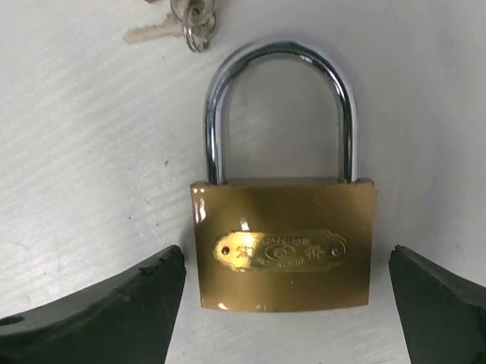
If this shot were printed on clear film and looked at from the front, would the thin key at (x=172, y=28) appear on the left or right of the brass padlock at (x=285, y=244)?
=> left
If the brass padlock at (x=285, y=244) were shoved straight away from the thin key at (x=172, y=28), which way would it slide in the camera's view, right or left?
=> right
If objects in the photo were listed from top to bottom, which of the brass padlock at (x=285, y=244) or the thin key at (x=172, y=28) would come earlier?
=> the thin key
